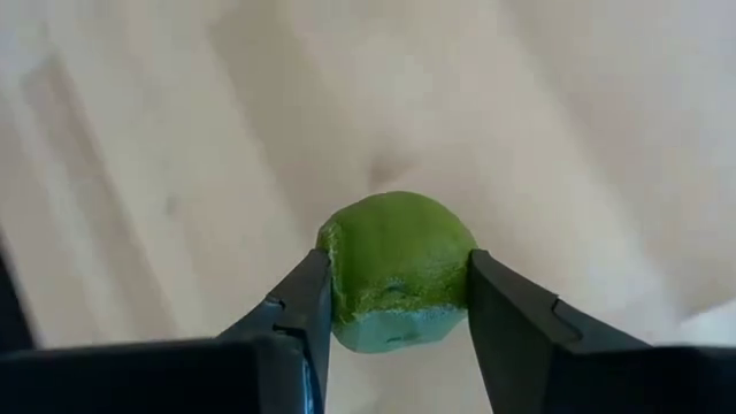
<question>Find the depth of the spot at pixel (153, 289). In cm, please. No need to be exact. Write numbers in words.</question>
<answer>Twenty-two centimetres</answer>
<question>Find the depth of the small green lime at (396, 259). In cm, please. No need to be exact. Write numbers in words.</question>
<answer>Ten centimetres</answer>
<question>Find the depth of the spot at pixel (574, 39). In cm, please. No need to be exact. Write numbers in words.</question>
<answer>Seventeen centimetres</answer>
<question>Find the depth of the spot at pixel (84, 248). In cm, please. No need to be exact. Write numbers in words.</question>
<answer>Twenty-three centimetres</answer>
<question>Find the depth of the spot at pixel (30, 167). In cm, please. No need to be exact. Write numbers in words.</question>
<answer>Twenty-five centimetres</answer>
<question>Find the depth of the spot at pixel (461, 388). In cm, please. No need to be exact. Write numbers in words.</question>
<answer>Eighteen centimetres</answer>
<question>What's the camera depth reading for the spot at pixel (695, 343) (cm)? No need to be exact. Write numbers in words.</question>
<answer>Sixteen centimetres</answer>
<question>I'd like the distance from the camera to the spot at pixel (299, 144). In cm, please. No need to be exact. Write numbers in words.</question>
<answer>Twenty centimetres</answer>
